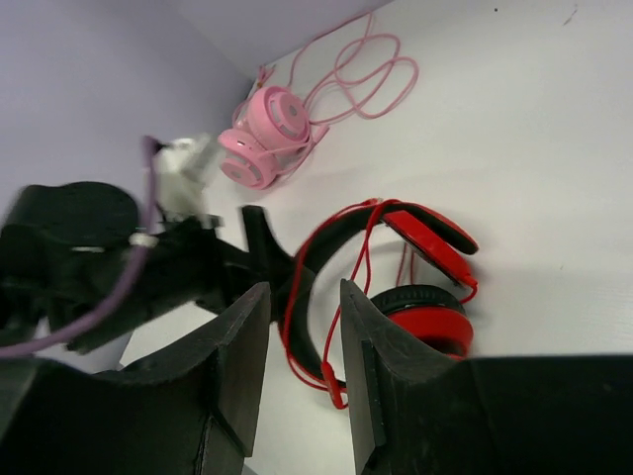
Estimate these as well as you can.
What's the front-to-back distance from the spot at pixel <515, 352> to the spot at pixel <539, 135>, relative to the camera (centimeters)? Roughly is fine.
7 cm.

So how far away from us is the spot at pixel <606, 101> in this picture (centimeters)? Roughly is fine.
31 cm.

I wonder if the spot at pixel <194, 183> is further away from the camera than the spot at pixel <194, 404>.
Yes.

From this vantage point, how far off is the spot at pixel <122, 136> (centimeters)? Roughly is fine.
76 cm.

What's the range from the camera to the spot at pixel <351, 174> (centimeters)? Roughly is fine.
50 cm.

Determine the distance from the spot at pixel <351, 174> to the spot at pixel <515, 352>. [centimeters] Roughly is fine.
29 cm.

